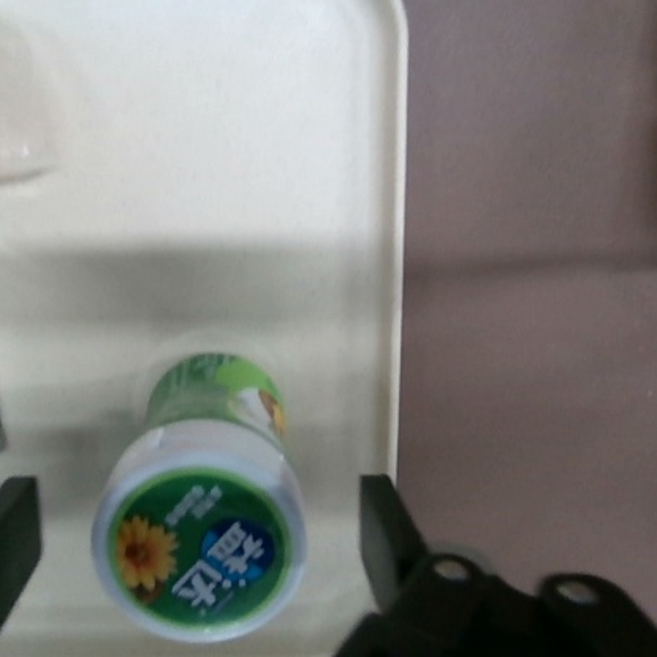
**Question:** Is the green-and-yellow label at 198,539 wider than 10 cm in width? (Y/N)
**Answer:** N

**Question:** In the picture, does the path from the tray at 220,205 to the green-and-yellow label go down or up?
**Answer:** down

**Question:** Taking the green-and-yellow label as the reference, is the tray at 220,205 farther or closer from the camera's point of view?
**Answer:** farther

